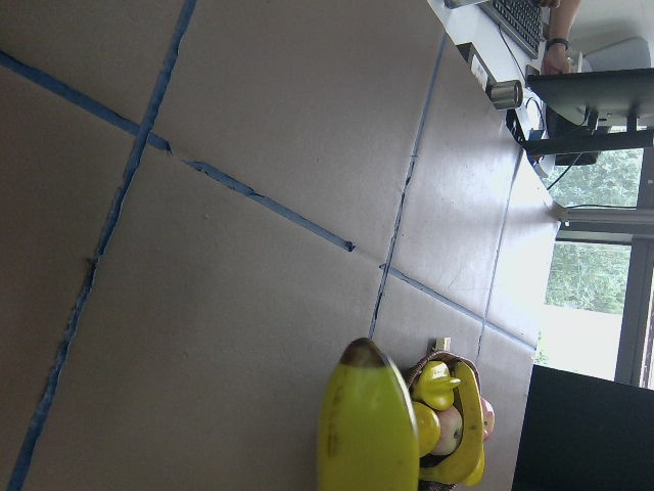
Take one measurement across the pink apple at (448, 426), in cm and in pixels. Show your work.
Physical size ≈ 6.9 cm
Endpoints: (444, 454), (451, 406)
Apparent size = √((451 - 444)² + (454 - 406)²) = 49 px
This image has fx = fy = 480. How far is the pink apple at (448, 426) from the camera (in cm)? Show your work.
Depth = focal length × physical size / apparent size = 480 × 6.9 / 49 = 67.6 cm
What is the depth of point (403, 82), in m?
0.67
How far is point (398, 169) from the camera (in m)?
0.68
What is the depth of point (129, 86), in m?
0.37
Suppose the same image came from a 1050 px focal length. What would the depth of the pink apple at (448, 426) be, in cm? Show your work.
Depth = focal length × physical size / apparent size = 1050 × 6.9 / 49 = 147.9 cm
